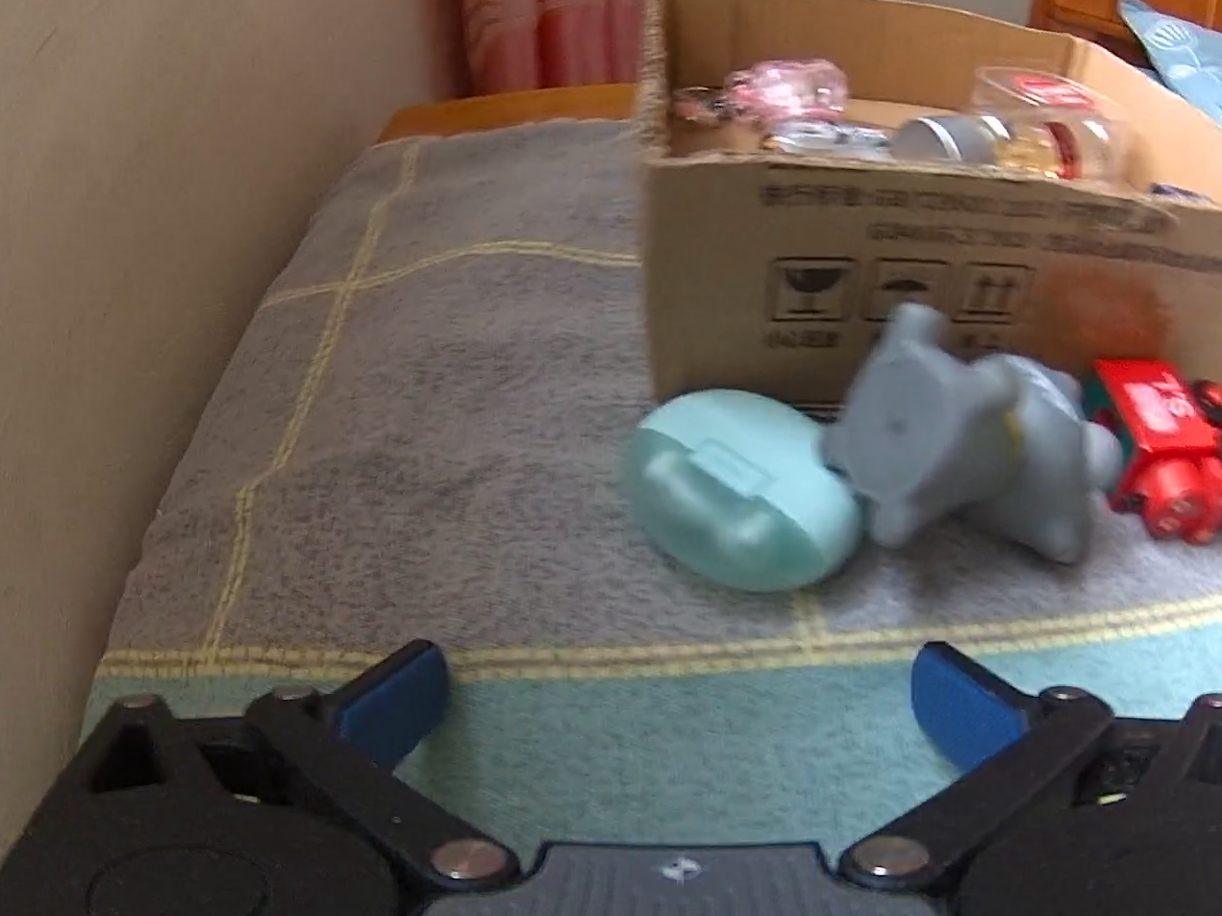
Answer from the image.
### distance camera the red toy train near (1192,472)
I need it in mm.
About 159 millimeters.

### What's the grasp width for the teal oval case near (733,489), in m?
0.044 meters

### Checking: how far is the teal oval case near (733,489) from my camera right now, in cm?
About 15.6 centimeters from the camera.

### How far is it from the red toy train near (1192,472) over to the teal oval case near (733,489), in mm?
Just about 128 millimeters.

